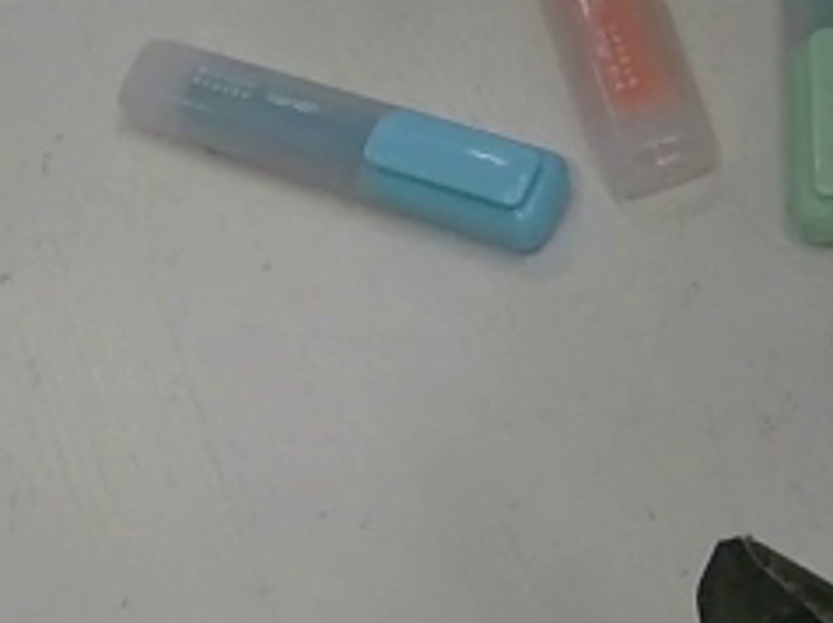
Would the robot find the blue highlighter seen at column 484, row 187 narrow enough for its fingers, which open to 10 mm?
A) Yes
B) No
B
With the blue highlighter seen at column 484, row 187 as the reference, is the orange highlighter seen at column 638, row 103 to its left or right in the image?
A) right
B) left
A
